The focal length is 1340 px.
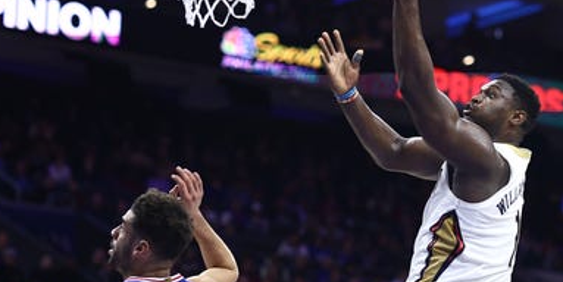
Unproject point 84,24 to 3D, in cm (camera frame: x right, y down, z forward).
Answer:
(-240, -142, 1638)

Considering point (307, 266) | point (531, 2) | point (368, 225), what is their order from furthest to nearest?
point (531, 2) > point (368, 225) > point (307, 266)

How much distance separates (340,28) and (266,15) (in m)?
2.20

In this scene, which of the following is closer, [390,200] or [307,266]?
[307,266]

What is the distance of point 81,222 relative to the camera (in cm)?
1594

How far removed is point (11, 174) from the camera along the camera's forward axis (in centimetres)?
1671

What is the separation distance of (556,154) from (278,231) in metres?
8.94

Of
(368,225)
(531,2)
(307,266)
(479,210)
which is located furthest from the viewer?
(531,2)

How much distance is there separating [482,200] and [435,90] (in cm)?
42

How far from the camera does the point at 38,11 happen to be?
1583 cm

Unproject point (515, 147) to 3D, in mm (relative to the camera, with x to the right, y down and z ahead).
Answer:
(757, 22, 4321)

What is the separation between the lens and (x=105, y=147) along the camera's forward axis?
62.4ft

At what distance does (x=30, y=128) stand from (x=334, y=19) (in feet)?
17.3

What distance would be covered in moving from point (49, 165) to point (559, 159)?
37.6 ft

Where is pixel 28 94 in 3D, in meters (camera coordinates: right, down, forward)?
(-3.77, -0.69, 20.16)

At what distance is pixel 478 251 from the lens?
4.18 m

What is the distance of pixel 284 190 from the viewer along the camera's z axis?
774 inches

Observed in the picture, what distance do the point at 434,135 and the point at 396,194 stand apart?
1814cm

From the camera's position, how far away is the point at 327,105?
21.5m

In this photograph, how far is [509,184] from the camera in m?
4.17

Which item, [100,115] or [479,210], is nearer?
[479,210]

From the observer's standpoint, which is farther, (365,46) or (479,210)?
(365,46)

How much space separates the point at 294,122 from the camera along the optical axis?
22928 mm
